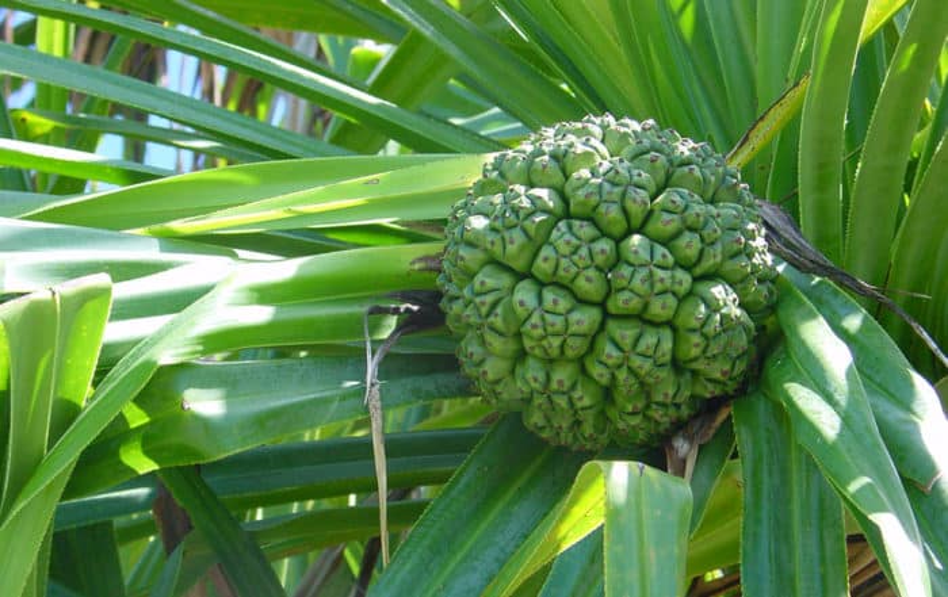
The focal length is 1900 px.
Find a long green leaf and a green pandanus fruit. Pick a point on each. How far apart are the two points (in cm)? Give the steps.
Long green leaf: at (236, 188), depth ≈ 113.9 cm
Green pandanus fruit: at (607, 280), depth ≈ 102.2 cm
Gap across the image ≈ 22.1 cm
Depth gap = 113.9 − 102.2 = 11.7 cm
Total distance = √(gap across the image² + depth gap²) = √(22.1² + 11.7²) = 25.0 cm
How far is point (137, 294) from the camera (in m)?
1.044
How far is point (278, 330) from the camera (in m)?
1.040
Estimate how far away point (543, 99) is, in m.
1.377
